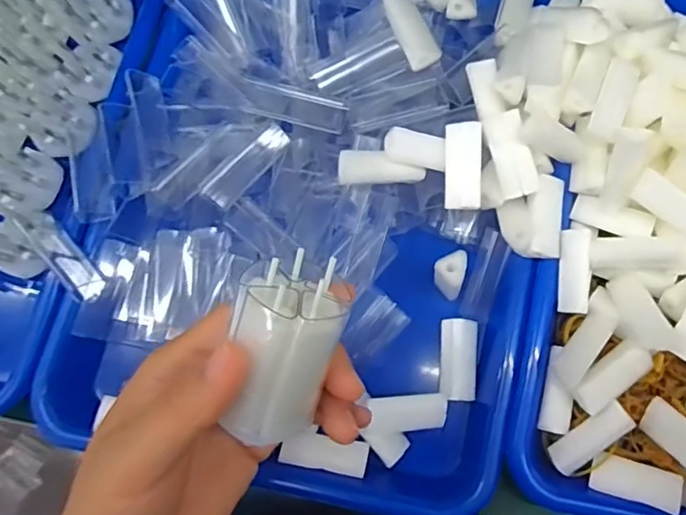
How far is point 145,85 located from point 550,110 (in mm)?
233

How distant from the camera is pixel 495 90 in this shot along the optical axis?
0.985 ft

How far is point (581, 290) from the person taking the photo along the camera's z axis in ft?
0.970

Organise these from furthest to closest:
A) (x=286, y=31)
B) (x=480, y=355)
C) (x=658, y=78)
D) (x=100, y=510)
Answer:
(x=286, y=31)
(x=480, y=355)
(x=658, y=78)
(x=100, y=510)

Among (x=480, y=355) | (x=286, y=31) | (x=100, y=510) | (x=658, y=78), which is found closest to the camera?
(x=100, y=510)

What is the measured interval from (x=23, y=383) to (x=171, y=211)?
0.377 feet

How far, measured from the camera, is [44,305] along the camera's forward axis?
34.2 centimetres

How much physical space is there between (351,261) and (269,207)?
55 millimetres

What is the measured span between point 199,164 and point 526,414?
0.224m

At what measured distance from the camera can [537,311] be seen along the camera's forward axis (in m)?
0.303

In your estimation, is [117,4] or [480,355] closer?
[480,355]

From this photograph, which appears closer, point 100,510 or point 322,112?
point 100,510

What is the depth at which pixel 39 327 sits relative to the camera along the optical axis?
0.339m

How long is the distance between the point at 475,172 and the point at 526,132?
0.034 meters

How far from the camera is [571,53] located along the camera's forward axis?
0.968ft

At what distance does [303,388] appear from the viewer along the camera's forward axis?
222 mm

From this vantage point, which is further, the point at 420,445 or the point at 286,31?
the point at 286,31

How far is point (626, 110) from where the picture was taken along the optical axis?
0.285m

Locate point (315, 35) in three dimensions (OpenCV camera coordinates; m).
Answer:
(-0.014, -0.135, 0.355)

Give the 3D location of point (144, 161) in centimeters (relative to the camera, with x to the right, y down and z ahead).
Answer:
(-10.8, -5.4, 34.8)

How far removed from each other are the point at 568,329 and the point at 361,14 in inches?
8.77

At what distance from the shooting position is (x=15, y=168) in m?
0.375

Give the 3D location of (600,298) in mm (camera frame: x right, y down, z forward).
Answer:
(143, 23, 301)
